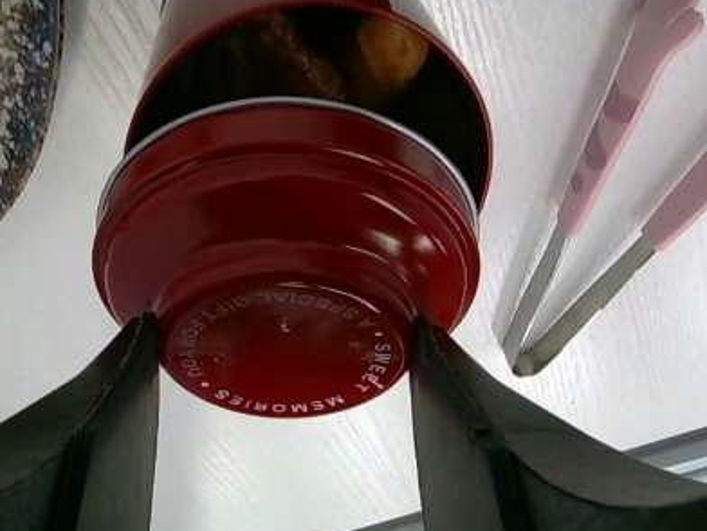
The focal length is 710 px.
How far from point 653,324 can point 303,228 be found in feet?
0.860

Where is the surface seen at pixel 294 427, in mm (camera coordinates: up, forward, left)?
(-82, 358, 30)

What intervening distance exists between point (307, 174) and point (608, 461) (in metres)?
0.067

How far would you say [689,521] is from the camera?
0.047 m

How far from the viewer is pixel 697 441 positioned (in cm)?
40.5

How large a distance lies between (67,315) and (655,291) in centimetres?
26.3

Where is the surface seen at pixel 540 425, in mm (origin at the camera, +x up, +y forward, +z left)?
(-21, 94, -24)

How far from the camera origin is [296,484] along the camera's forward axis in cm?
38.8

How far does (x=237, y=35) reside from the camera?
0.483 ft

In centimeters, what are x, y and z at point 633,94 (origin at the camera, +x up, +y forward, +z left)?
(5.8, 24.4, -9.5)

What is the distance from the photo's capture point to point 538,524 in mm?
74

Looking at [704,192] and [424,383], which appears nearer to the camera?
[424,383]

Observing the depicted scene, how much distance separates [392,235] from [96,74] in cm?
15.2

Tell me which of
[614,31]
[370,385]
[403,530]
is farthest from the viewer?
[403,530]

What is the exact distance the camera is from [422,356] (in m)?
0.136

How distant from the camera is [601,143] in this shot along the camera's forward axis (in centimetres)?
26.1

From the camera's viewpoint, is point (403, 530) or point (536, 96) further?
point (403, 530)

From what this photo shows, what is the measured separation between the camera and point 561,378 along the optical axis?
0.357 m

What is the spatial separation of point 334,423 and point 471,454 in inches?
10.53

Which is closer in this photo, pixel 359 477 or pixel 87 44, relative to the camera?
pixel 87 44

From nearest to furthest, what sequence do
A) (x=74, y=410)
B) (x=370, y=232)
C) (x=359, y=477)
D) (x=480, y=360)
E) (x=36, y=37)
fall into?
1. (x=74, y=410)
2. (x=370, y=232)
3. (x=36, y=37)
4. (x=480, y=360)
5. (x=359, y=477)

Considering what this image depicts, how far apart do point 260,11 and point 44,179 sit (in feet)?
0.497

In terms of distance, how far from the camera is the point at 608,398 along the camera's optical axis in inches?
14.62
